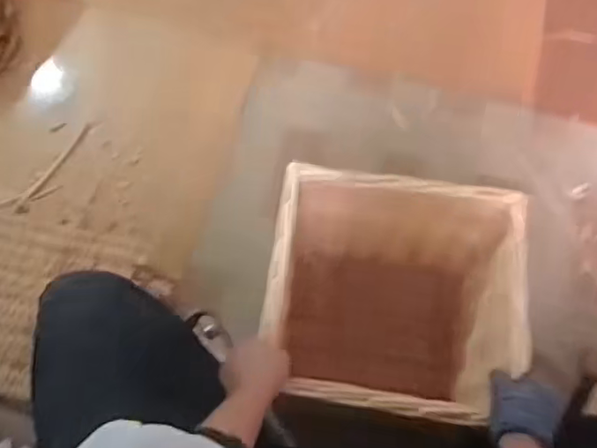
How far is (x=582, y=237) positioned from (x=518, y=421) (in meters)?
0.571

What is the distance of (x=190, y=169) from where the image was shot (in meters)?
1.104

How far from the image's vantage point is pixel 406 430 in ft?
2.578

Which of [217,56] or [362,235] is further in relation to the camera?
[217,56]

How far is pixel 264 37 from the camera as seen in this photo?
1.184 m

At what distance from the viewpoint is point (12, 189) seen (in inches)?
40.06

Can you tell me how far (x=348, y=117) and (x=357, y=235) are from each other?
0.405 metres

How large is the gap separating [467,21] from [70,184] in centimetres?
84.4

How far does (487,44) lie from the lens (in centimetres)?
106.5

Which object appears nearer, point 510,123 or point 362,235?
point 362,235

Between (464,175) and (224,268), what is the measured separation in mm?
528

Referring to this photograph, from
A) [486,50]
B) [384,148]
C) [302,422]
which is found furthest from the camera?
[384,148]

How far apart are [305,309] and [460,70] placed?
583 mm

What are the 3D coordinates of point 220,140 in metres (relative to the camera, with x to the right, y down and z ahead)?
(-0.170, -0.180, 1.173)

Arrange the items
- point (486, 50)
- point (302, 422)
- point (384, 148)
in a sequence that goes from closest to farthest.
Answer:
point (302, 422) → point (486, 50) → point (384, 148)

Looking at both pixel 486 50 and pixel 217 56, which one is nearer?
pixel 486 50

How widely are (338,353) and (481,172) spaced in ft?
1.579

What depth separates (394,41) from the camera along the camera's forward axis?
1143mm

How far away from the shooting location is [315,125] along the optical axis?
1195 mm

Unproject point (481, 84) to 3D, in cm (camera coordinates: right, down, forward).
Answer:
(36.2, -27.7, 107.6)

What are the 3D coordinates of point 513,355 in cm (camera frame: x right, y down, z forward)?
(25.8, 15.8, 64.9)

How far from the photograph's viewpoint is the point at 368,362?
2.878ft

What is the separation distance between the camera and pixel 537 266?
1.011 meters
